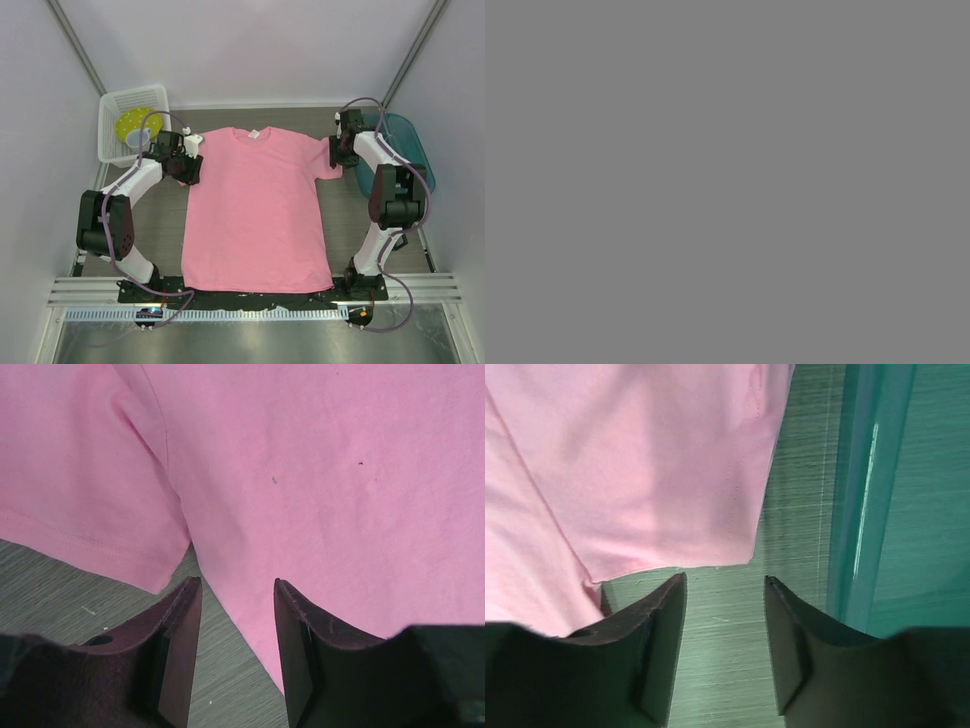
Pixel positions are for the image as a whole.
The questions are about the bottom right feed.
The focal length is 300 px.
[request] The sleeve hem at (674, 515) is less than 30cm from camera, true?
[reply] Yes.
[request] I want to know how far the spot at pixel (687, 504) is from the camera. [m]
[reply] 0.180m.
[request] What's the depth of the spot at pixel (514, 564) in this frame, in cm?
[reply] 19.0cm.
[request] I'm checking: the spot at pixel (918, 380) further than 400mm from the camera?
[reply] No.
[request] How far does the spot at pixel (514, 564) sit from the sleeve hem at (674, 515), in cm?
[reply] 11.1cm.
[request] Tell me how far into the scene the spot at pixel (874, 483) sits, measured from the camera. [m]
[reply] 0.184m.
